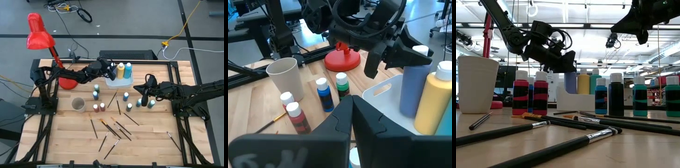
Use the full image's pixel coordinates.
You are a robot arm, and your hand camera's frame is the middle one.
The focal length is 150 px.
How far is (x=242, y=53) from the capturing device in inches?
114.63

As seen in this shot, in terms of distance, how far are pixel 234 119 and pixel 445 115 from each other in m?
0.538

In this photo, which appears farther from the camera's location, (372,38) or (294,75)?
(294,75)

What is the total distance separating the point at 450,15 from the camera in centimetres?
263.3

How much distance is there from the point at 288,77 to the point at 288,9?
2.362 ft

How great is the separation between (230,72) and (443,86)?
79.3 centimetres

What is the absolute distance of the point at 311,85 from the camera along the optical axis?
0.530 m

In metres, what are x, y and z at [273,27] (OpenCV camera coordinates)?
(-0.235, -0.199, 0.532)

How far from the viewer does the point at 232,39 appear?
1.004 meters

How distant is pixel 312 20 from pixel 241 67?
40.0 cm

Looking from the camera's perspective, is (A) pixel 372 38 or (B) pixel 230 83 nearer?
(A) pixel 372 38

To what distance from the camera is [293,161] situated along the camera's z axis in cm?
3.4

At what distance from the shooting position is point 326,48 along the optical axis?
70.9 cm

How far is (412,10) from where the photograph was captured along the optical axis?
370.2cm

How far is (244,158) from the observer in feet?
0.111

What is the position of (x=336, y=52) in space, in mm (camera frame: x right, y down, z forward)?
(-15, -133, 641)

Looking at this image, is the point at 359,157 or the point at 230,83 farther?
the point at 230,83
